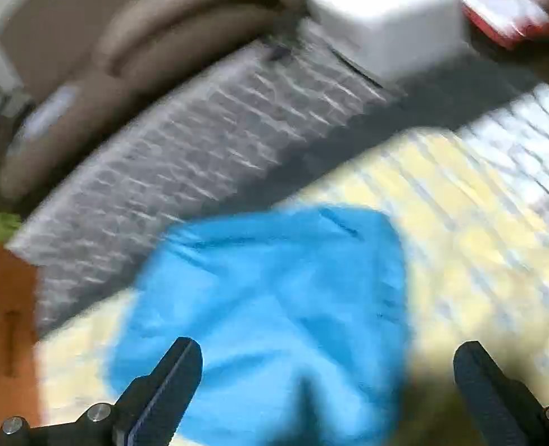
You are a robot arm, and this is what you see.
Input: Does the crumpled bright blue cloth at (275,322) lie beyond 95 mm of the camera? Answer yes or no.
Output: yes
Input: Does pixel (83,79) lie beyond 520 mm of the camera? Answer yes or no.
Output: yes
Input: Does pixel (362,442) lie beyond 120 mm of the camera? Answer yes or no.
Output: yes
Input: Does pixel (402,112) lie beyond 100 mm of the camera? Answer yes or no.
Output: yes
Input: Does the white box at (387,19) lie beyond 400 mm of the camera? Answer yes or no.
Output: no
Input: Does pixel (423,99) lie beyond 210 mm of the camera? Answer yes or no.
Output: yes
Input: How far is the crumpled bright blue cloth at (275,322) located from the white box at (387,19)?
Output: approximately 272 mm
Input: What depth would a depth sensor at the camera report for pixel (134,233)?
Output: approximately 368 mm
